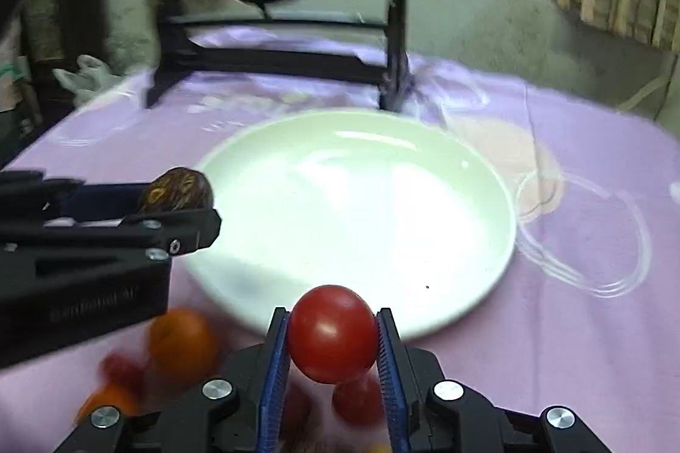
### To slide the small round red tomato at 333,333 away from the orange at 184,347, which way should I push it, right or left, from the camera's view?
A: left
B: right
B

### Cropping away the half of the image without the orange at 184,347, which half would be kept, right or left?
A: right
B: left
B

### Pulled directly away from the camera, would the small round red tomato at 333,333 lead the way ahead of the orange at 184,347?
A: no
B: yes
A

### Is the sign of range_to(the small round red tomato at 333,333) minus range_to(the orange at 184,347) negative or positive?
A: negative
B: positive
A

